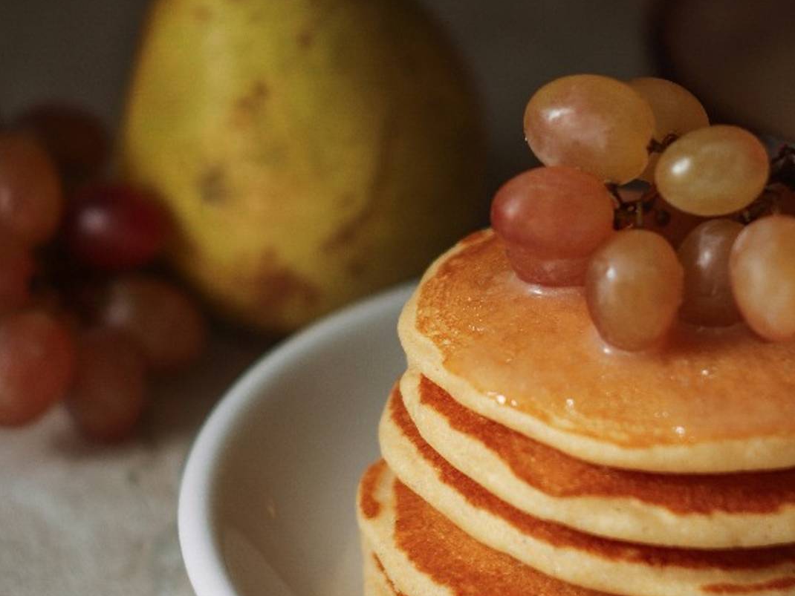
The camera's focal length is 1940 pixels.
Measured from the camera, point (729, 10) is 59.0 cm away.
When the green pear near (298, 123) and the top pancake near (672, 381) are compared by camera distance, the farther is the green pear.
The bunch of red grapes near (703, 219) has a depth from the camera of 35.6 cm.
The distance of the top pancake near (672, 381) from the pancake near (695, 492) is about 2.0 cm.
The actual distance between the bunch of red grapes near (703, 219) and the green pear near (298, 123) is close to 13.7 cm.
The real-world distance between point (143, 147) and the green grape near (590, 126) is approximately 17.2 cm.
The straight-line distance between point (372, 394) and point (64, 447) is 8.0 cm.
